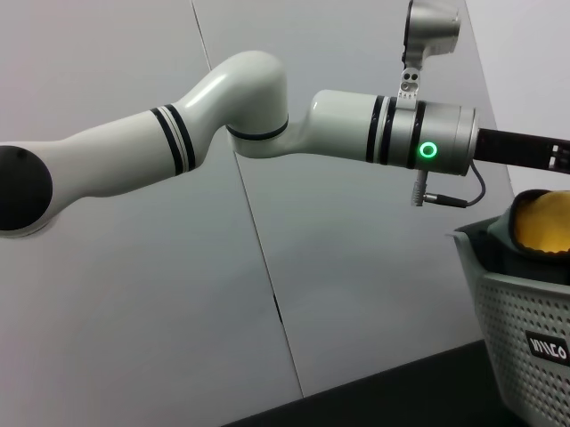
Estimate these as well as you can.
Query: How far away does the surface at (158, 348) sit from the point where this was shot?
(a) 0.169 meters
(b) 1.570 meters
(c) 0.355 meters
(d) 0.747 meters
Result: (d) 0.747 meters
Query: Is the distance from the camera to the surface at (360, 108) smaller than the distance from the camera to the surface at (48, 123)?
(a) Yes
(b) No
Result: (a) Yes
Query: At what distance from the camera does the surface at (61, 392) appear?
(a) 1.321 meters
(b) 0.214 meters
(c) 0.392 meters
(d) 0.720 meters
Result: (d) 0.720 meters
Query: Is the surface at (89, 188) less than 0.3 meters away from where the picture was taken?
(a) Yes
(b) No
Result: (b) No
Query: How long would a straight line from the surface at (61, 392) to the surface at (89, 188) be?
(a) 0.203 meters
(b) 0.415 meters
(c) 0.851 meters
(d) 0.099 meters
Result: (b) 0.415 meters
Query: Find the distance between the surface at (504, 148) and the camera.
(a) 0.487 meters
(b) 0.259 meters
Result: (a) 0.487 meters
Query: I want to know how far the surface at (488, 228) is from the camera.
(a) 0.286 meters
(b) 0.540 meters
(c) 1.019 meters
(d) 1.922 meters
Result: (b) 0.540 meters
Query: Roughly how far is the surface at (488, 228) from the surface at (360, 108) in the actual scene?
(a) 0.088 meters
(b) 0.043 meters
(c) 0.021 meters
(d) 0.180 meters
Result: (d) 0.180 meters
